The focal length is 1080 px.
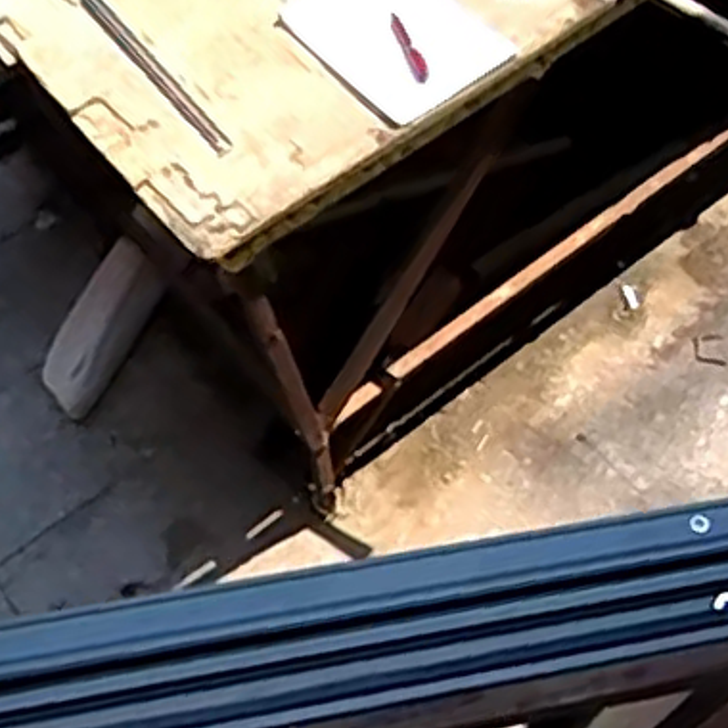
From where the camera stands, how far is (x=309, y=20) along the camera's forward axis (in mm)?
1329

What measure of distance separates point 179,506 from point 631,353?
2.635ft

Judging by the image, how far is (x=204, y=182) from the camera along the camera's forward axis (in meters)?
1.22

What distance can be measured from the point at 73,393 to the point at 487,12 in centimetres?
95.9

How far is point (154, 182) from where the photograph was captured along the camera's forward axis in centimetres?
121.6

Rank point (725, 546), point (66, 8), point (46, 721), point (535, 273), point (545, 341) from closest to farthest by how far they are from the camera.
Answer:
point (46, 721) → point (725, 546) → point (66, 8) → point (535, 273) → point (545, 341)

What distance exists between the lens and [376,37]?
1.30m

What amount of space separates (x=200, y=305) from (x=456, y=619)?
147.0 centimetres

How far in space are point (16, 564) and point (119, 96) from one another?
0.83 metres

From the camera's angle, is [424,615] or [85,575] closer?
[424,615]

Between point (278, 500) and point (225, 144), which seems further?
point (278, 500)

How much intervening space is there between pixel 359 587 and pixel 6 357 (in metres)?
1.76

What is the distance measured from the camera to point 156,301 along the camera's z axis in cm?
189.4

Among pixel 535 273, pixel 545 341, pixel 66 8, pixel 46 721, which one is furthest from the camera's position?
pixel 545 341

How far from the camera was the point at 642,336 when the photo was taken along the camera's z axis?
1.85 metres

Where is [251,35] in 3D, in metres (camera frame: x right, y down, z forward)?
(-0.132, -0.393, 1.333)

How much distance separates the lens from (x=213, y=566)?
171.1 cm

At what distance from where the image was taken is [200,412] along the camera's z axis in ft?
6.03

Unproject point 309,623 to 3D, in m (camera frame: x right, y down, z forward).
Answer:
(-0.019, 0.090, 0.373)

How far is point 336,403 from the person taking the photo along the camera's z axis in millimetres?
1611

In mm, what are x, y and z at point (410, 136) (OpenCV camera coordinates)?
(54, -255, 1227)

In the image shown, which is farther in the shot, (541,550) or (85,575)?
(85,575)

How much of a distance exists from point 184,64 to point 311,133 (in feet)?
0.66
